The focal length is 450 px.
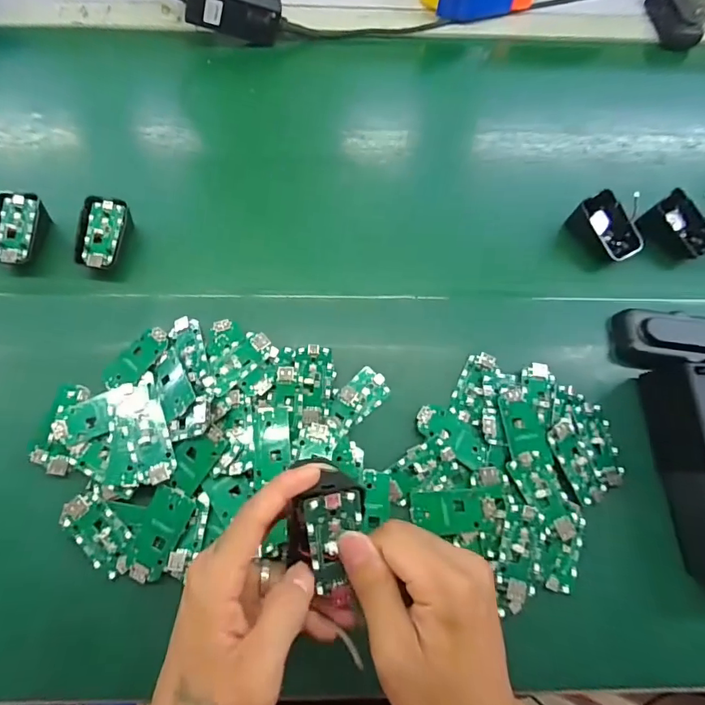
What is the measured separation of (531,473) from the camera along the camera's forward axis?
393 mm

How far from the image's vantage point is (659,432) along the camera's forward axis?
16.44 inches

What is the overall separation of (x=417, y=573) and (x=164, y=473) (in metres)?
0.197

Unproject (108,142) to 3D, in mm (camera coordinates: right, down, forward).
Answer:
(-449, -384, 736)

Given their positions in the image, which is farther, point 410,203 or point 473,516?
point 410,203

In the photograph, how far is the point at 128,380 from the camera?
370 millimetres

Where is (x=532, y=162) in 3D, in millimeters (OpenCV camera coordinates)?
(208, -228, 530)

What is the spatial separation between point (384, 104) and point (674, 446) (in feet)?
1.868

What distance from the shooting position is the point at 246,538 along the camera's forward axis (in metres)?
0.243

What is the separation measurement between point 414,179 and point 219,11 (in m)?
0.348

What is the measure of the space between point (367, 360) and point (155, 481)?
46.0cm

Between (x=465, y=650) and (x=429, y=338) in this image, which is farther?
(x=429, y=338)

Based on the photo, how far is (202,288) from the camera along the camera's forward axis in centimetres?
78.7

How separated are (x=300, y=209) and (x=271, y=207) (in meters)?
0.052

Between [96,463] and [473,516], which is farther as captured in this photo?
[473,516]

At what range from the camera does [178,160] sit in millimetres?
703

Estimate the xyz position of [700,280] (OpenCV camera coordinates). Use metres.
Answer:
(0.372, -0.084, 0.526)

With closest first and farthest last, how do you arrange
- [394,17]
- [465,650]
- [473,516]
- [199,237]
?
[465,650] < [473,516] < [394,17] < [199,237]

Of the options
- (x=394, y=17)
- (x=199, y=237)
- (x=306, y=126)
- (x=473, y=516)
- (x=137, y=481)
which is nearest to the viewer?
(x=137, y=481)

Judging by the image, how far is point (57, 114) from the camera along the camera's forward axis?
0.695 meters

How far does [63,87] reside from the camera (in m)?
0.659

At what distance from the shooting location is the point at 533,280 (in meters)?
0.575

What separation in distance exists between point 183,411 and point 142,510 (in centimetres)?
7.7
